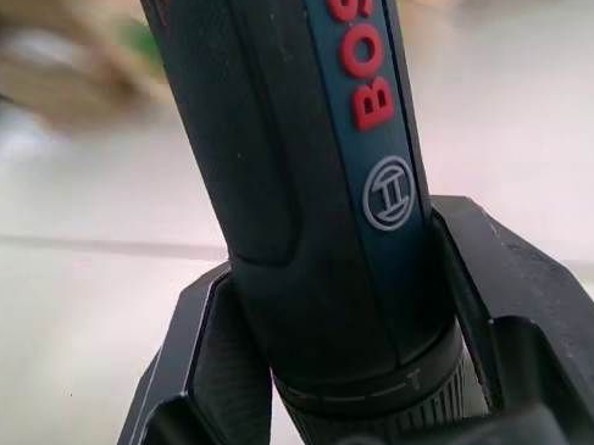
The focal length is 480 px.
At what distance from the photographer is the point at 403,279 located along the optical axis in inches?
2.70

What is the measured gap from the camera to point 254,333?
0.079 m

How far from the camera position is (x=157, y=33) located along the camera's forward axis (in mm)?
62

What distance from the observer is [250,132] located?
0.059m

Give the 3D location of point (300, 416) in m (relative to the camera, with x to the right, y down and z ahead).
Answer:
(0.001, 0.033, 0.082)

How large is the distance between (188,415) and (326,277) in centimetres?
2.5

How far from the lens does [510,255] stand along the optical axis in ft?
0.208

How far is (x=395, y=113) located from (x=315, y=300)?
0.090 ft

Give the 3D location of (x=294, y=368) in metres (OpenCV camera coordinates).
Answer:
(0.000, 0.023, 0.075)

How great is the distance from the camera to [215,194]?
6.9 centimetres

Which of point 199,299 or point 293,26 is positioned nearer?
point 293,26

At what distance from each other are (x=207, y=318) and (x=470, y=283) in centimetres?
3.7

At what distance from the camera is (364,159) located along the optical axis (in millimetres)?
61

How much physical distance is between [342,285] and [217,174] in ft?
0.074

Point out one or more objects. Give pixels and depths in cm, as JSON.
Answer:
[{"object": "black barrel", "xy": [307, 134], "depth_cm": 5.8}]

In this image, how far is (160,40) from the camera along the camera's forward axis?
63mm

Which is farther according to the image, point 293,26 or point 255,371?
point 255,371
